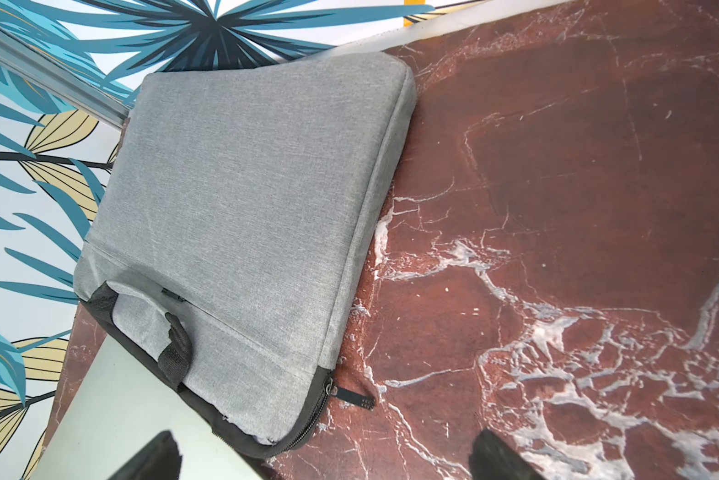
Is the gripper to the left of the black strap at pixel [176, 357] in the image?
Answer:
Nope.
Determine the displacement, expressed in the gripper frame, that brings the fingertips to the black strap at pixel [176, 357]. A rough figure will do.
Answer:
Left by 13 cm, down by 10 cm and forward by 15 cm.
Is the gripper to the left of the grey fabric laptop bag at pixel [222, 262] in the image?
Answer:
Nope.
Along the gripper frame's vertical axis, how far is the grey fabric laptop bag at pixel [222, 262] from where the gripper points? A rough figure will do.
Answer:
Down by 3 cm.
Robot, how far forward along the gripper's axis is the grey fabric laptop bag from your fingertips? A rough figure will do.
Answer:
20 cm.
